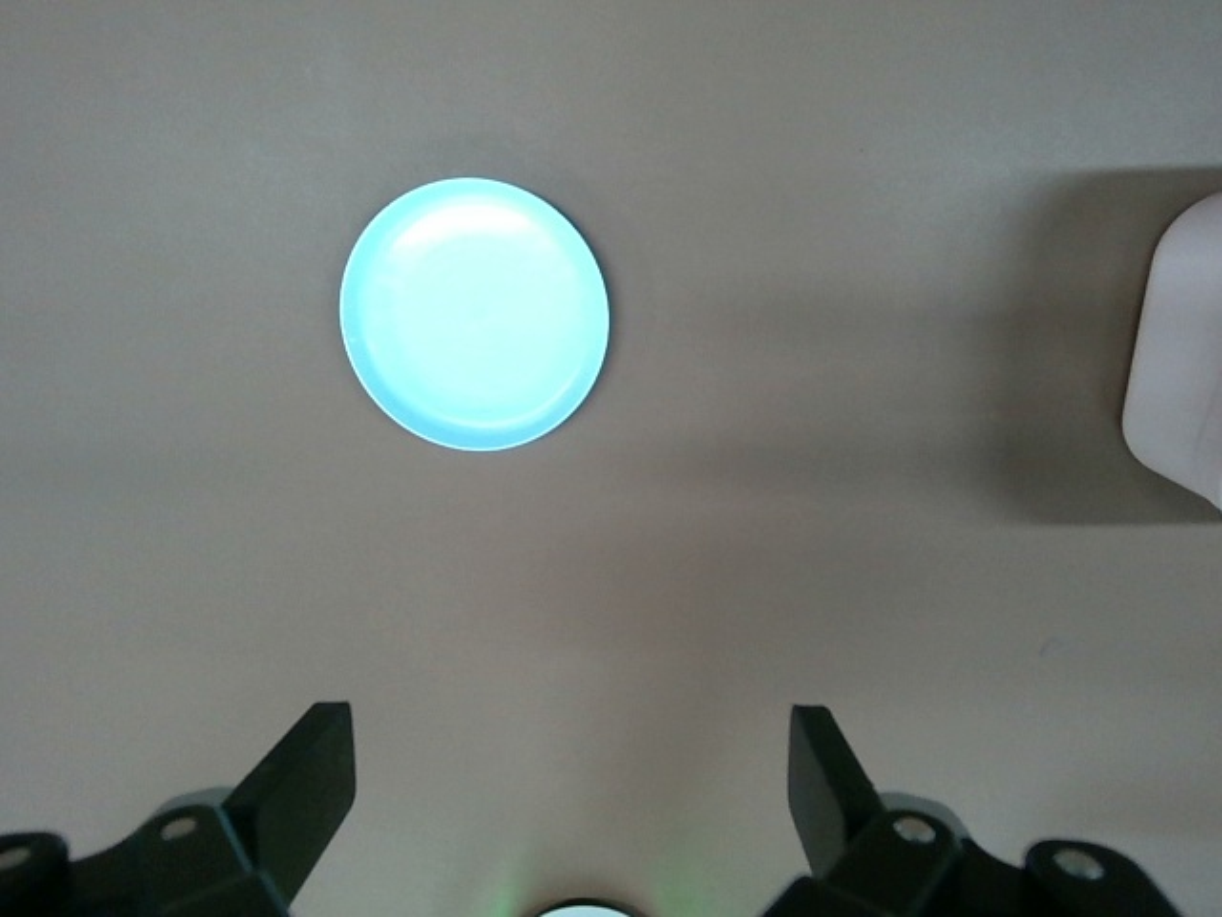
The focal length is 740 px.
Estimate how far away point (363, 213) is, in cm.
50.5
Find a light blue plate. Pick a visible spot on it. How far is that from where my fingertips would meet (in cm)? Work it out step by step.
Where the fingertips would meet: pixel (570, 746), depth ≈ 16.4 cm
Light blue plate: pixel (472, 295), depth ≈ 51.5 cm
Ahead = object depth - fingertip depth = 51.5 - 16.4 = 35.1 cm
Right of the fingertips ≈ -9.0 cm
Down from the fingertips ≈ -18.2 cm
Total distance = sqrt(ahead^2 + right^2 + down^2) = sqrt(35.1^2 + (-9.0)^2 + (-18.2)^2) = 40.5 cm
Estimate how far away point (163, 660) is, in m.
0.608
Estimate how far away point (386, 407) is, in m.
0.526
